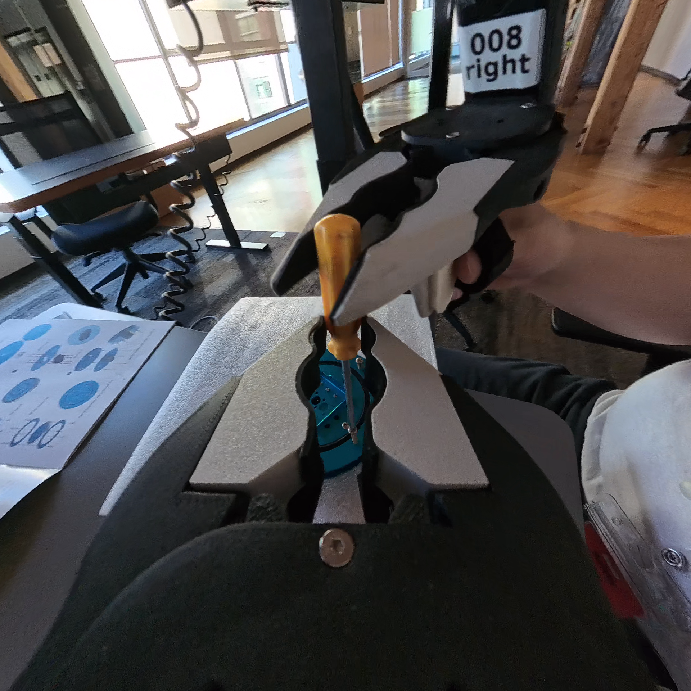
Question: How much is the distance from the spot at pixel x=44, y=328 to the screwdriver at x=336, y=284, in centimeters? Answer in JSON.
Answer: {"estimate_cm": 54.2}

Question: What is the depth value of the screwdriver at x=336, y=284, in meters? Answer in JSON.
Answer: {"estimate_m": 0.114}

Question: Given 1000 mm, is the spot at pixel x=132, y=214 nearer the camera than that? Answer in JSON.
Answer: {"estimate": false}

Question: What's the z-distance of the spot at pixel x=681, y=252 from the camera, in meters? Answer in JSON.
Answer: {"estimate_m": 0.214}

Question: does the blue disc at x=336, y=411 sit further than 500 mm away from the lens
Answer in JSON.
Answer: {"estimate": false}

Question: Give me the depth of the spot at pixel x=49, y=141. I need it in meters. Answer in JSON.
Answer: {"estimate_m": 1.577}

